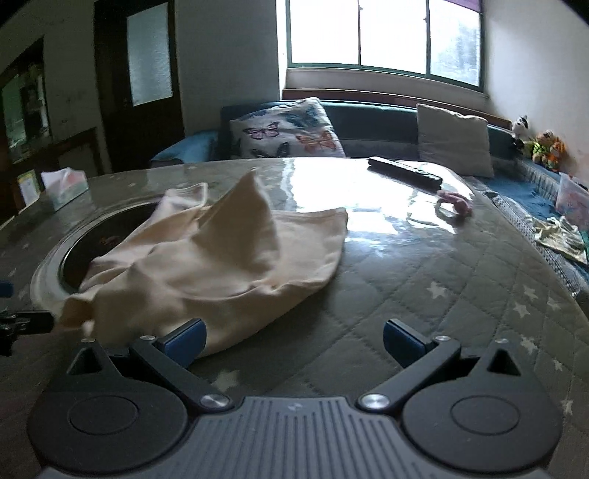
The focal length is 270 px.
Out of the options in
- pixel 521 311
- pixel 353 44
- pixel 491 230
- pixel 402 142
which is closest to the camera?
pixel 521 311

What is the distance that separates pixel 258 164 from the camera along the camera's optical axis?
0.574 metres

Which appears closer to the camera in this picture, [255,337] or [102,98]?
[255,337]

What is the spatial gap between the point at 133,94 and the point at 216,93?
41.13 inches

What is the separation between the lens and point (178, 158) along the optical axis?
1248 mm

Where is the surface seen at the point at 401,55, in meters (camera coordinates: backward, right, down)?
(-2.013, 1.050, -1.971)

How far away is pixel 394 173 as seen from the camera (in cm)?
51.5

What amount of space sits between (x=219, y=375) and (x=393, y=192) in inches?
15.44

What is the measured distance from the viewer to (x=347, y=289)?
251mm

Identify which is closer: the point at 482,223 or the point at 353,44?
the point at 482,223

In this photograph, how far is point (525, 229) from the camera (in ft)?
3.216

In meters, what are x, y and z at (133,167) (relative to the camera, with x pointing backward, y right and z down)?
(-2.213, -1.562, -0.853)

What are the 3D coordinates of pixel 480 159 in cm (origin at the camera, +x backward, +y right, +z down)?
(-152.2, 130.9, -67.9)

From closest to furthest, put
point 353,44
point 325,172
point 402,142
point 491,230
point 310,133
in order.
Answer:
point 491,230 → point 325,172 → point 310,133 → point 402,142 → point 353,44

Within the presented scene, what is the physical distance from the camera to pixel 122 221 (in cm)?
39.4

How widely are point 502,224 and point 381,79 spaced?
2.394 m

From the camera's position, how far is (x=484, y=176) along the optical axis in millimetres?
1536

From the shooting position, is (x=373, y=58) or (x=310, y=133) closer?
(x=310, y=133)

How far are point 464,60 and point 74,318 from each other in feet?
10.946

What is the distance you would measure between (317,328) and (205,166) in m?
0.514

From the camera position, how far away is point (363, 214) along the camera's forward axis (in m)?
0.373

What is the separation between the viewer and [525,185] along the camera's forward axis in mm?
1432

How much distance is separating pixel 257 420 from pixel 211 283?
0.186m
